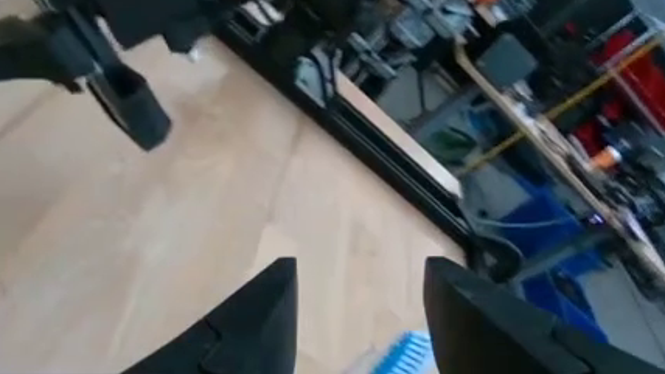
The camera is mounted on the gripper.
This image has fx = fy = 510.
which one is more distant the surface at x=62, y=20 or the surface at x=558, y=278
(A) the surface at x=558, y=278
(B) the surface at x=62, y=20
A

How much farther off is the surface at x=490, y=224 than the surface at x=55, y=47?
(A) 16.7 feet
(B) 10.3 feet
B

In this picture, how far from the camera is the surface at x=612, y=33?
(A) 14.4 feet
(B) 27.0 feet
A

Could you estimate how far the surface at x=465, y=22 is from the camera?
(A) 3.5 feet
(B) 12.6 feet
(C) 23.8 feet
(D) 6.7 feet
D

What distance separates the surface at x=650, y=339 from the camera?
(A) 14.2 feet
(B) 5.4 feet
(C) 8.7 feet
A

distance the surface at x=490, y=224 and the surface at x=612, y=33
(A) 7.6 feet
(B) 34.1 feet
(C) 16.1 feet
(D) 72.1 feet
A

